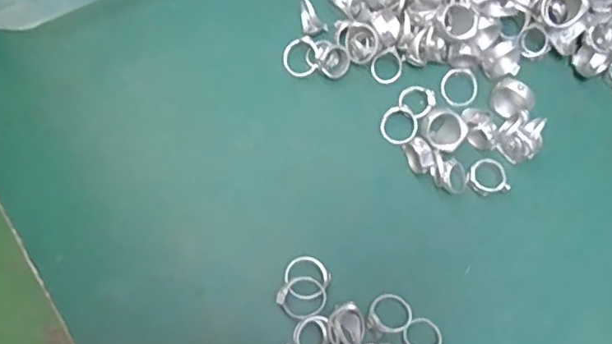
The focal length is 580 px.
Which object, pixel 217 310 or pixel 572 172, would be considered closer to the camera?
pixel 217 310

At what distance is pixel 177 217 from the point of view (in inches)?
13.96

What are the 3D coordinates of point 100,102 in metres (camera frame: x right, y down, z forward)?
(-0.133, -0.045, 0.374)

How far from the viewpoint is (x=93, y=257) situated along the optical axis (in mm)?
342

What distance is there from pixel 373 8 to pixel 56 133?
0.719ft

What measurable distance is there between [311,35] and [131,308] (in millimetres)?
207

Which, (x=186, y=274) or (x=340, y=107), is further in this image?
(x=340, y=107)

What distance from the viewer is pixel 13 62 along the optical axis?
37.4 cm

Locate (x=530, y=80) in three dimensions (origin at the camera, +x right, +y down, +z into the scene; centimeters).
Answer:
(14.9, -6.1, 38.8)

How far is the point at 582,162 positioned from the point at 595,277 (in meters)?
0.074

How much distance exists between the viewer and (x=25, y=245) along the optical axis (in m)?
0.337

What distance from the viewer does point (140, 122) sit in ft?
1.225

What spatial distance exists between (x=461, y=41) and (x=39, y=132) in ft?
0.898

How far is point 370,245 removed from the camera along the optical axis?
353mm

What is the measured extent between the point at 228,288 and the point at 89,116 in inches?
5.64

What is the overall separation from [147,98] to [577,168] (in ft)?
0.925

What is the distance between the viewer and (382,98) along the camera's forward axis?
1.250 ft

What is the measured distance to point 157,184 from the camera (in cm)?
36.0

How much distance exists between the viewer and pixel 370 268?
347 mm

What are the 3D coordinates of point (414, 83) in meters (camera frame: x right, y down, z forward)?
(0.072, -0.058, 0.384)

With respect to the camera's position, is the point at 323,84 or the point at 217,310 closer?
the point at 217,310
